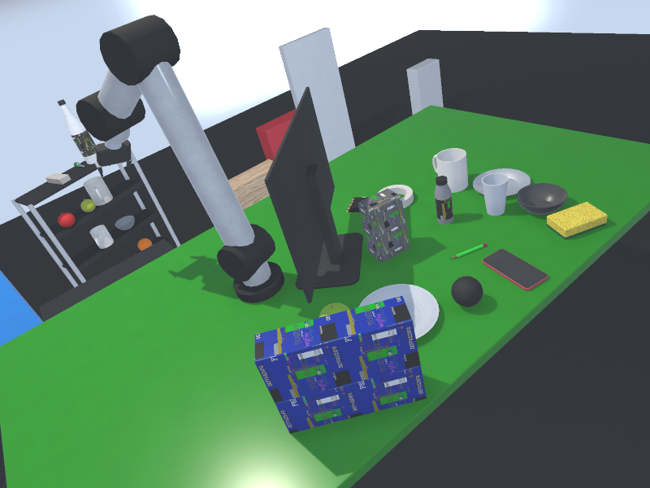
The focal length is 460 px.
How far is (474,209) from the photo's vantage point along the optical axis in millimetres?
1299

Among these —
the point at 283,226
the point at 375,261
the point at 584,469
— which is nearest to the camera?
the point at 283,226

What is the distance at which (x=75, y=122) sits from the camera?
2115mm

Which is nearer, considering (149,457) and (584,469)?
(149,457)

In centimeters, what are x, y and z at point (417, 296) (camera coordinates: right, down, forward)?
(21.2, 12.0, 106.3)

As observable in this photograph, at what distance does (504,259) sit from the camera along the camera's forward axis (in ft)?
3.599

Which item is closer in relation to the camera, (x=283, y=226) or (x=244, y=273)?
(x=283, y=226)

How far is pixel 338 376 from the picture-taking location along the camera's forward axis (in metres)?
0.794

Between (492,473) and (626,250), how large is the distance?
4.464 ft

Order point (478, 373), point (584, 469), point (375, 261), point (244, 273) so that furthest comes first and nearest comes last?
point (478, 373)
point (584, 469)
point (375, 261)
point (244, 273)

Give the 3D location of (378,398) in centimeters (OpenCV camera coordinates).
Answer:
(9.7, 28.2, 84.2)

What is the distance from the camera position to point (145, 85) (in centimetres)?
92.8

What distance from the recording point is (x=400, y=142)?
1.754 m

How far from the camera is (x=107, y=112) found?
3.435 feet

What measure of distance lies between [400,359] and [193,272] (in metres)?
0.795

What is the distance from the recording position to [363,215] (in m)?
1.166

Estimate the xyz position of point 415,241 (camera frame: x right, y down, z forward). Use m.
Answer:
(0.244, -0.008, 1.248)

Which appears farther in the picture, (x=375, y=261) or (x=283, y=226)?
(x=375, y=261)

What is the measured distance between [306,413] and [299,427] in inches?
1.63

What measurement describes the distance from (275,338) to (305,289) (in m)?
0.225

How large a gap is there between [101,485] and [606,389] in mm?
1706

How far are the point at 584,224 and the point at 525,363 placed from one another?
0.979 metres

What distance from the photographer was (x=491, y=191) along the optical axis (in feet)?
3.954
